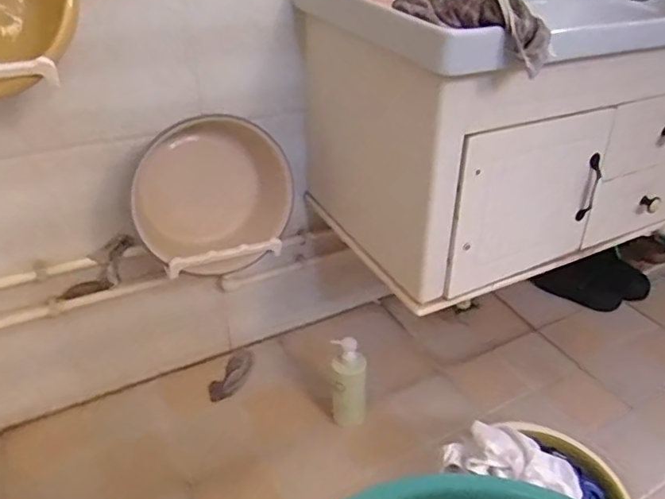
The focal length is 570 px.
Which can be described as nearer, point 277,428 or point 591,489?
point 591,489

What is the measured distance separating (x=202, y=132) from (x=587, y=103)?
0.69m

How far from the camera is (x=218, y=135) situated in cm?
109.4

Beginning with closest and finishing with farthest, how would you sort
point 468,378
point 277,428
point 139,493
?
point 139,493
point 277,428
point 468,378

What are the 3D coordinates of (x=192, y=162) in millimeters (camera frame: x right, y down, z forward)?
(-263, -165, 1097)

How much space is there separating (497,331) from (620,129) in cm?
67.5

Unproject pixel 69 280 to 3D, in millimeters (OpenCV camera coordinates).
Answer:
(-499, 57, 1137)

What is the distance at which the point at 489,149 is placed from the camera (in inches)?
33.94

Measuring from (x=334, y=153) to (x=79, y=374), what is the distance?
73.8 centimetres

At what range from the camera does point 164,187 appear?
1079mm

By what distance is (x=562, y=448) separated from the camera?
1.04m

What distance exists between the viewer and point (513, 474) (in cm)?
89.7

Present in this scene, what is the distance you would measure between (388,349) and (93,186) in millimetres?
786

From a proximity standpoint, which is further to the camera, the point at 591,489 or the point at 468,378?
the point at 468,378

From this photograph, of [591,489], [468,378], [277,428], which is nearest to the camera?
[591,489]

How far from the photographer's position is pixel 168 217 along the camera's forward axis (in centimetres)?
108.9

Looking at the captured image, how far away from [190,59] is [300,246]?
0.51m

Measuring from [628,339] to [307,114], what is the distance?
102.6cm

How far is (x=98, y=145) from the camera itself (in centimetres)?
103.5

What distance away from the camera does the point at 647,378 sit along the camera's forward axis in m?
1.37

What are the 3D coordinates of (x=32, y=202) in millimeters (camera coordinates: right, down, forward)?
(-528, -85, 1054)

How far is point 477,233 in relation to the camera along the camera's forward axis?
93.8cm

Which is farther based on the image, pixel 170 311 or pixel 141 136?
pixel 170 311
